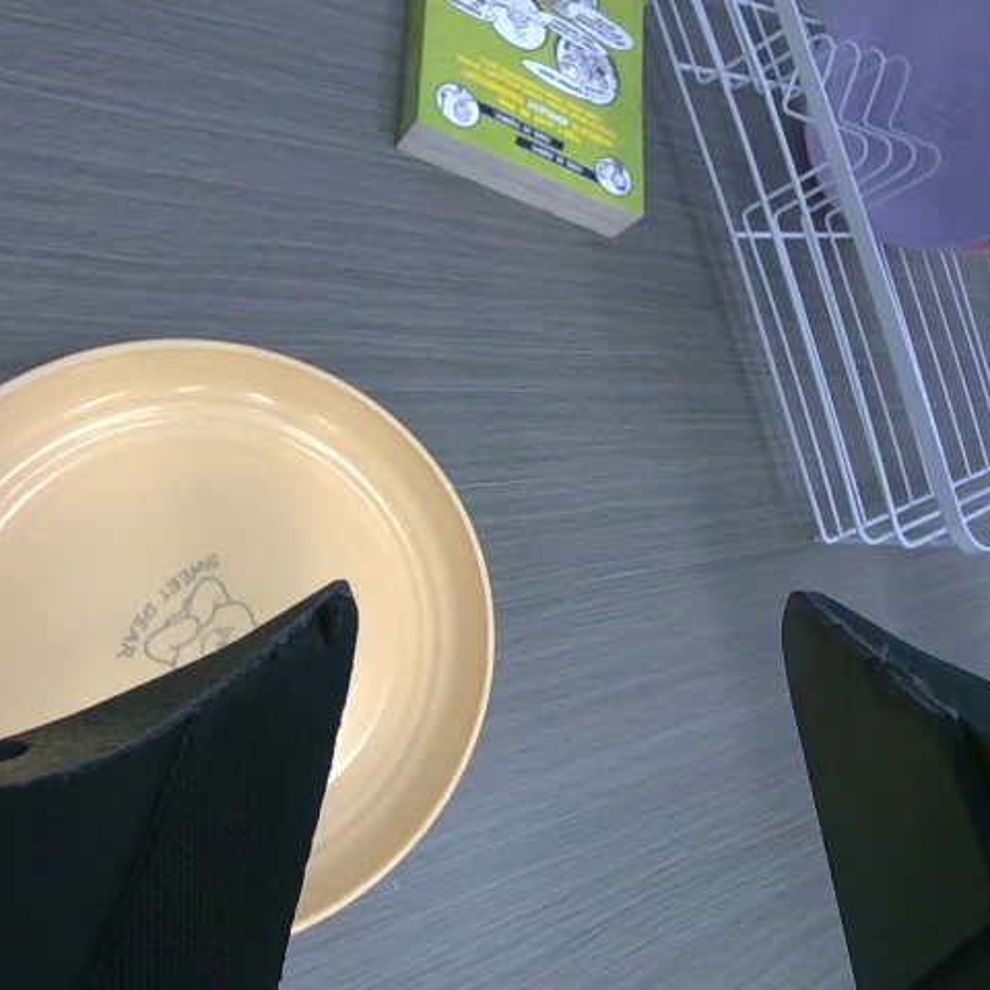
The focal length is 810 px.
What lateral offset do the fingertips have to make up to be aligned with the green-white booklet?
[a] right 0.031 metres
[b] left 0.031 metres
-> [b]
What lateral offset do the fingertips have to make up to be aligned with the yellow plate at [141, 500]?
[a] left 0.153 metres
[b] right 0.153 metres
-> [a]
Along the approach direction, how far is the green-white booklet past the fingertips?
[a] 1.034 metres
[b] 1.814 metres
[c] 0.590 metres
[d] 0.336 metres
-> [d]
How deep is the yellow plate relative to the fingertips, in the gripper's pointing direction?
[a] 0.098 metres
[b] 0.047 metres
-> [a]
